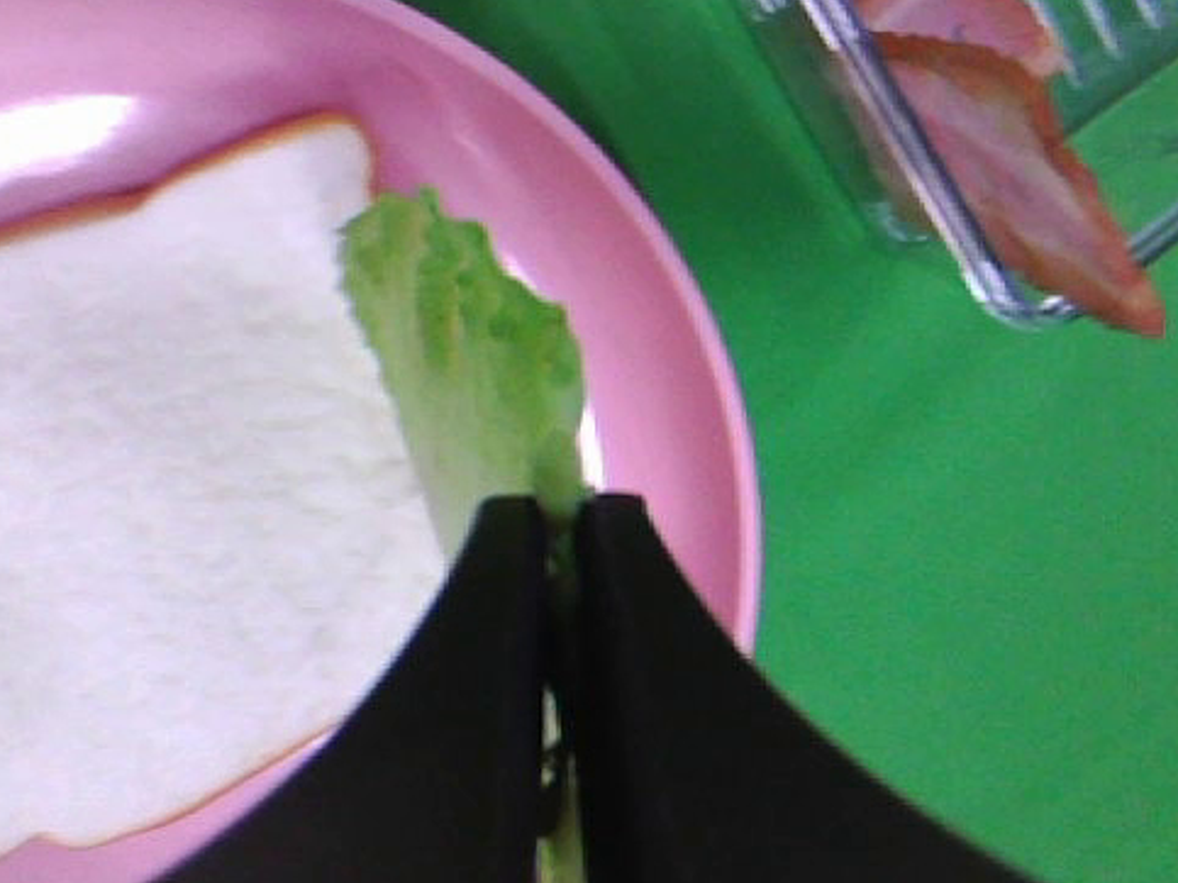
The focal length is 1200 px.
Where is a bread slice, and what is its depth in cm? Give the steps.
Position in the image: (108, 545)
Opposite edges: (28, 234), (134, 827)
Apparent size = √((134 − 28)² + (827 − 234)²) = 602 px
True size ≈ 10.0 cm
Distance = focal length × true size / apparent size = 1200 × 10.0 / 602 = 19.9 cm
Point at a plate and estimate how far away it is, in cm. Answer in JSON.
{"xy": [103, 52], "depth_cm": 19.4}
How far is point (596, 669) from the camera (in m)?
0.092
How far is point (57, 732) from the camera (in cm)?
19.5
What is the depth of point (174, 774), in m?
0.202
